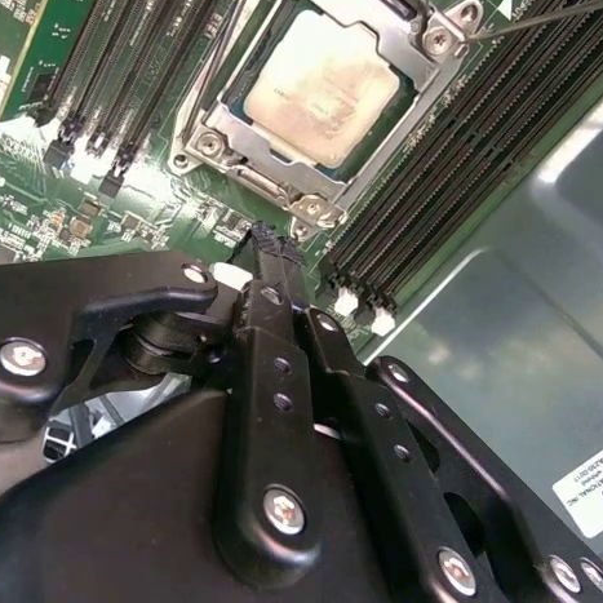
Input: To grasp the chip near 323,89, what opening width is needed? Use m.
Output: Best guess: 0.043m.
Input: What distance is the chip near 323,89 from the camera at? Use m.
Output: Approximately 0.172m.
